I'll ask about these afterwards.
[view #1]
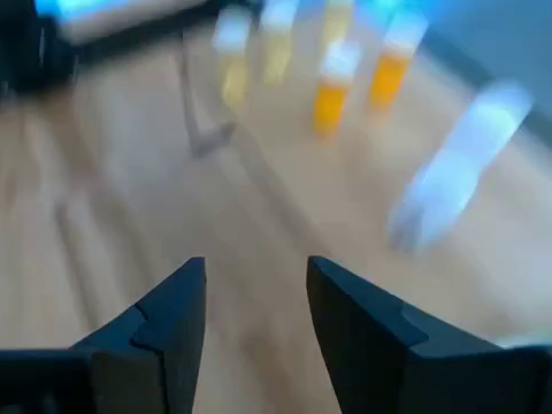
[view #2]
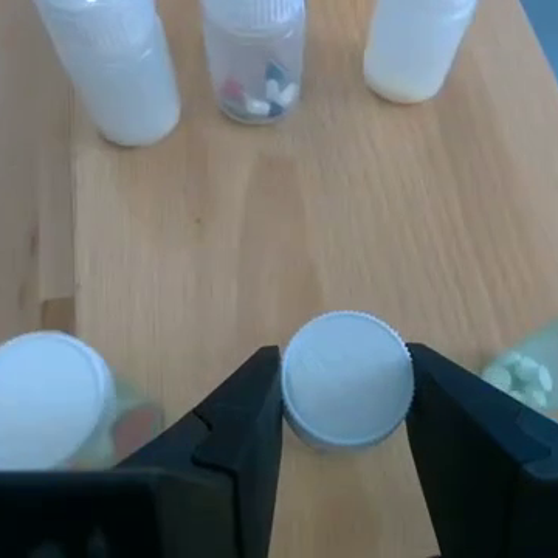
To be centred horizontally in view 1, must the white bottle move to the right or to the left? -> left
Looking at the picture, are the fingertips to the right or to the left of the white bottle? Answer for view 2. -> left
